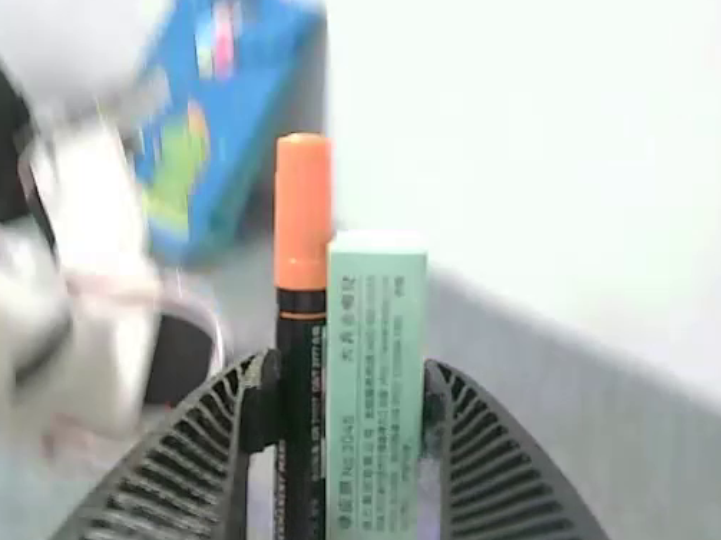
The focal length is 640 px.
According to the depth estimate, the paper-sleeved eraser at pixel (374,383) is 0.118m from the camera.
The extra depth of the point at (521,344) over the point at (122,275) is 0.336m.
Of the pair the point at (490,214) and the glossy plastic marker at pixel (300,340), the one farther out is the point at (490,214).
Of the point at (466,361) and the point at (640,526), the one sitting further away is the point at (466,361).
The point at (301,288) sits 0.123m from the camera.
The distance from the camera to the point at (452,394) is 0.117m.
